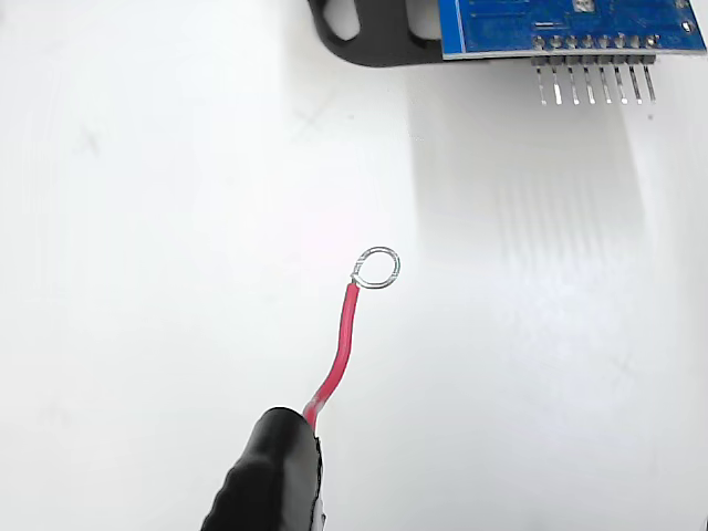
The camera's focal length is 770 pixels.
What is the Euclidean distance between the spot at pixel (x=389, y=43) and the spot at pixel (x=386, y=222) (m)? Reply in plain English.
In the real scene, the spot at pixel (x=389, y=43) and the spot at pixel (x=386, y=222) are separated by 0.075 m, point to point.
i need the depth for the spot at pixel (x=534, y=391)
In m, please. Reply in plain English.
The spot at pixel (x=534, y=391) is at a depth of 0.263 m.
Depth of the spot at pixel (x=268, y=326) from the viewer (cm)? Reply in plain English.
The spot at pixel (x=268, y=326) lies at roughly 28.3 cm from the camera.
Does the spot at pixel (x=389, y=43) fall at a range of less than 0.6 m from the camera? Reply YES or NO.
YES
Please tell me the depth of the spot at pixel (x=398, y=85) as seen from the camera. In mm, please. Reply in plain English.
The spot at pixel (x=398, y=85) has a depth from the camera of 311 mm.
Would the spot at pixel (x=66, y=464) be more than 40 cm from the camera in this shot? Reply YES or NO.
NO
